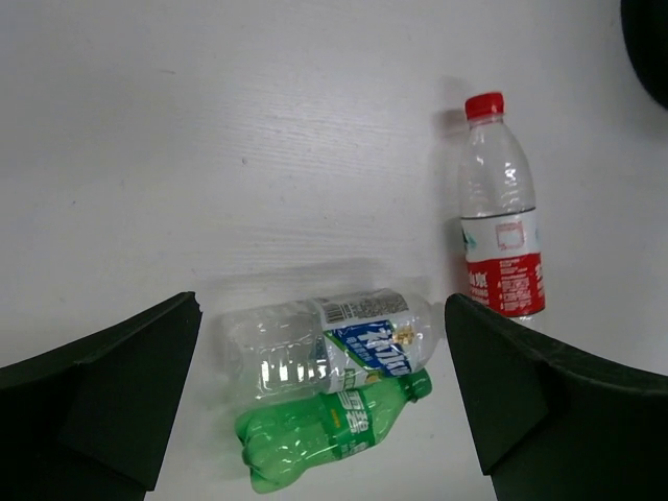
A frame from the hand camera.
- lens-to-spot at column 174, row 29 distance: 29.4cm
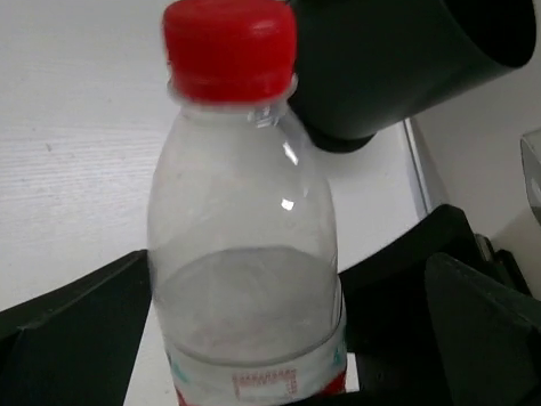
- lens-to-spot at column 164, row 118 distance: 49.3cm
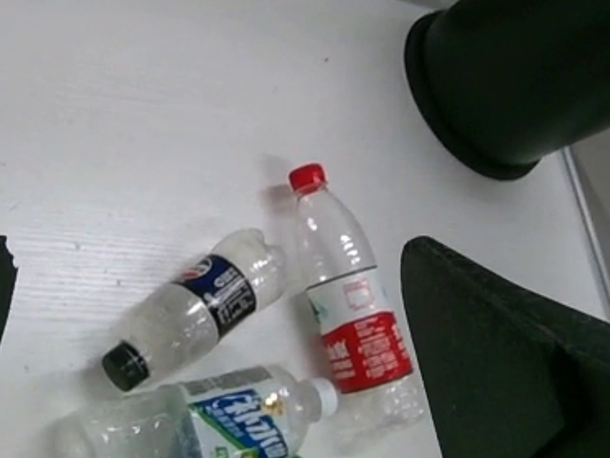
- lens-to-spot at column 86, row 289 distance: 45.9cm
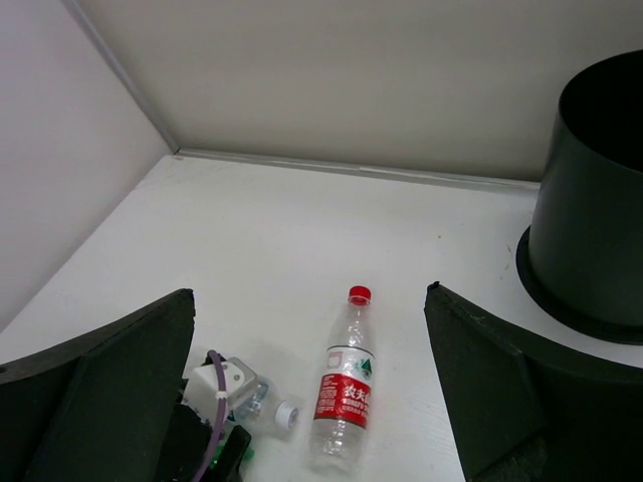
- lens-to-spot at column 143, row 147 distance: 98.5cm
